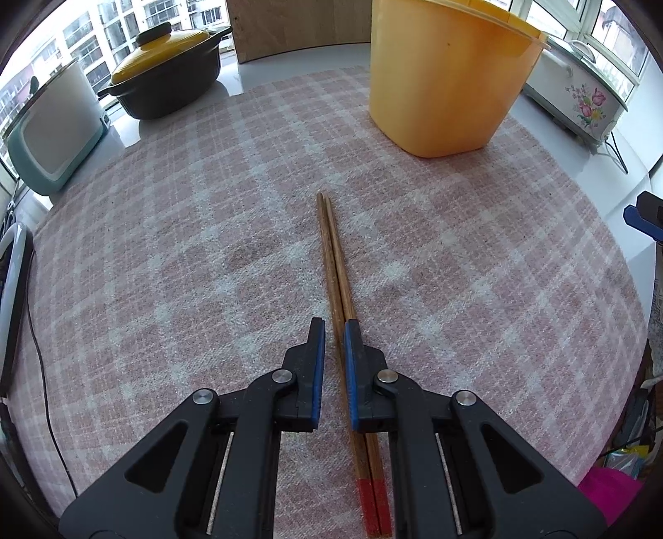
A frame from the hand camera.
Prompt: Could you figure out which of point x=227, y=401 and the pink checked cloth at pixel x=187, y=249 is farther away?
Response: the pink checked cloth at pixel x=187, y=249

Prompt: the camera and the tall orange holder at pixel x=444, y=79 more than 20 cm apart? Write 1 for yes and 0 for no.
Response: 0

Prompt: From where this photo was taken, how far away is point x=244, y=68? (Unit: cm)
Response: 28.7 cm

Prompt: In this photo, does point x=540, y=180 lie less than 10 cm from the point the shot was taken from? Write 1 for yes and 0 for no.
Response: 0

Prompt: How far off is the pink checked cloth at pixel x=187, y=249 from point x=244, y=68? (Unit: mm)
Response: 316 mm

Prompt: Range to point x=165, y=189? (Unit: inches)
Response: 6.9 in

